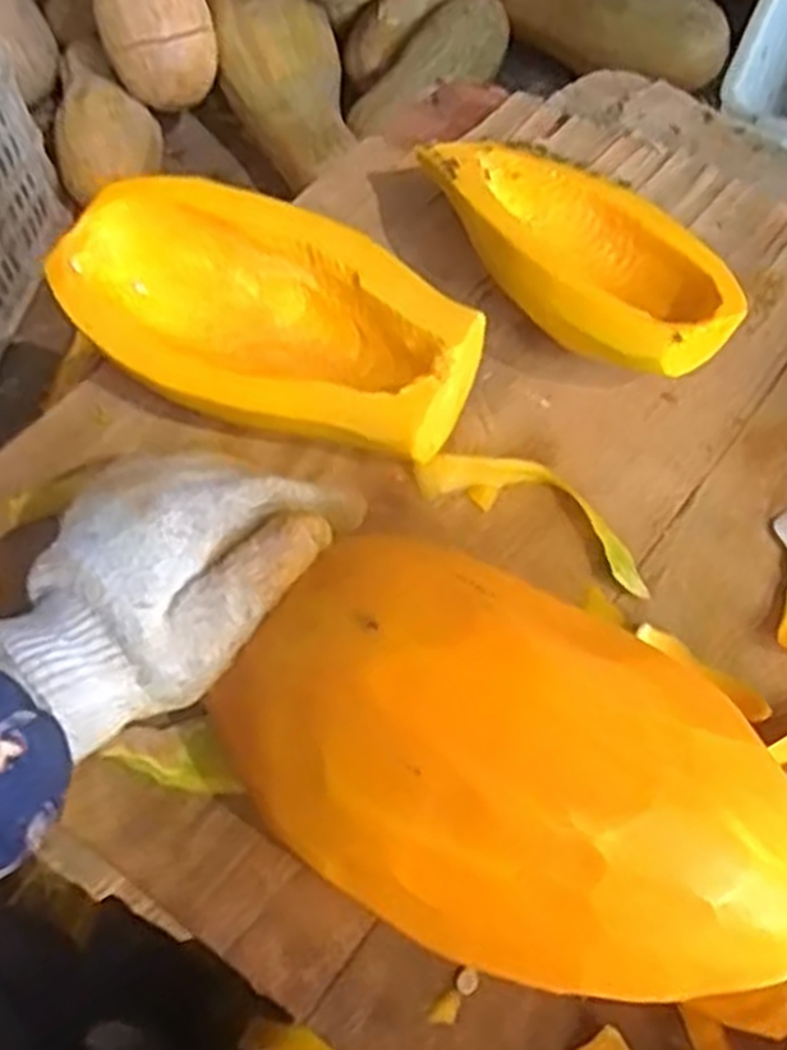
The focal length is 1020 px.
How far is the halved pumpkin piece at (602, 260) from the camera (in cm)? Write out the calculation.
Endpoints: (419, 147), (702, 366)
Actual size ≈ 21.2 cm
Apparent size = √((702 - 419)² + (366 - 147)²) = 358 px
Distance from the camera = focal length · actual size / apparent size = 1020 · 21.2 / 358 = 60.4 cm
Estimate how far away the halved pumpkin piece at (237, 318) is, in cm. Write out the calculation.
Endpoints: (56, 245), (473, 384)
Actual size ≈ 24.2 cm
Apparent size = √((473 - 56)² + (384 - 245)²) = 440 px
Distance from the camera = focal length · actual size / apparent size = 1020 · 24.2 / 440 = 56.1 cm
